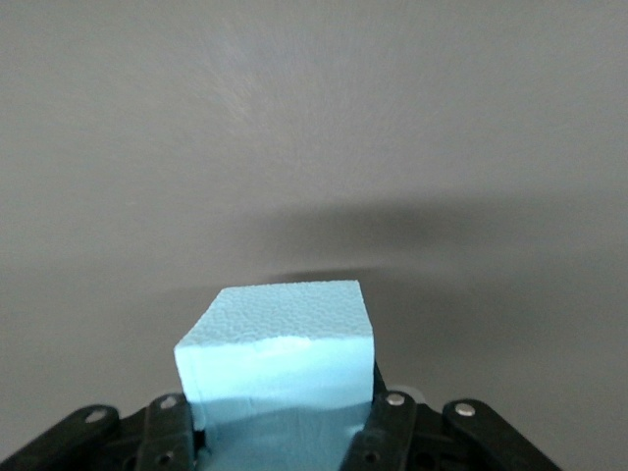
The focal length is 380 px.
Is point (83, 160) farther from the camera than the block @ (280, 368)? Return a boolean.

True

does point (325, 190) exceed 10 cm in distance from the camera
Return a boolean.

True

